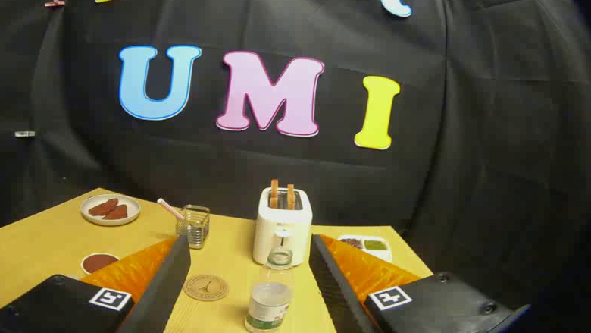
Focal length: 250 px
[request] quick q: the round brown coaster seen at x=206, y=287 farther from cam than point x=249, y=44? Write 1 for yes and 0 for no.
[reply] 0
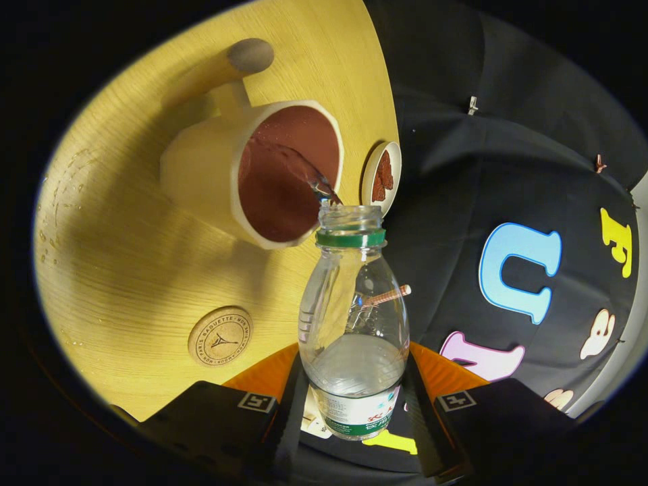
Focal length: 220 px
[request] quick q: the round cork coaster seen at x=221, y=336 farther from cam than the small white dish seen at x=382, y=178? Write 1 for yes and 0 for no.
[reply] 0
